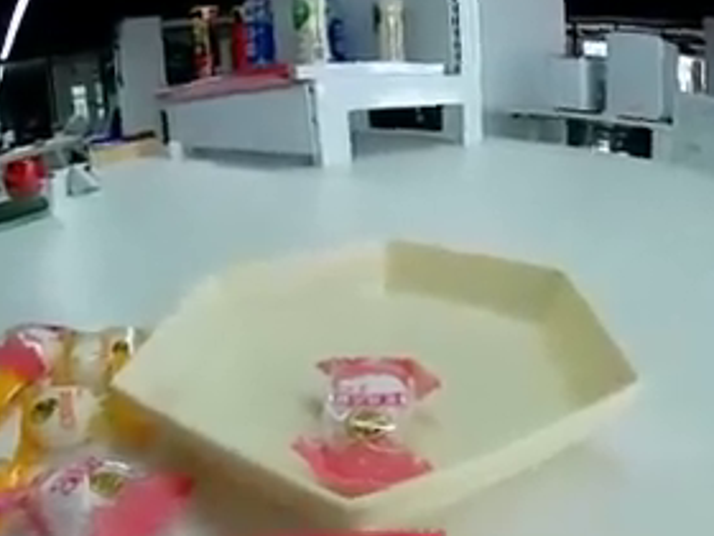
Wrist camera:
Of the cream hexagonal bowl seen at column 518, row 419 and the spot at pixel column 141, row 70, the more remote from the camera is the spot at pixel column 141, row 70.
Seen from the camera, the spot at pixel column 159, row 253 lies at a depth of 0.46 m.
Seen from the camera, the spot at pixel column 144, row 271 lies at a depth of 0.41 m.
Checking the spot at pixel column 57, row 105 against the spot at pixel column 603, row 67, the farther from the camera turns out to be the spot at pixel column 57, row 105.
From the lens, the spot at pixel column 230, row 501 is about 0.17 m away.
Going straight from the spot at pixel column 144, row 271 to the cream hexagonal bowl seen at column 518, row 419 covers 0.33 m.
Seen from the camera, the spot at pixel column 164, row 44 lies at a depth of 5.47 m.
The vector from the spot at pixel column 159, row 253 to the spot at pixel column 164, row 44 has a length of 5.97 m.
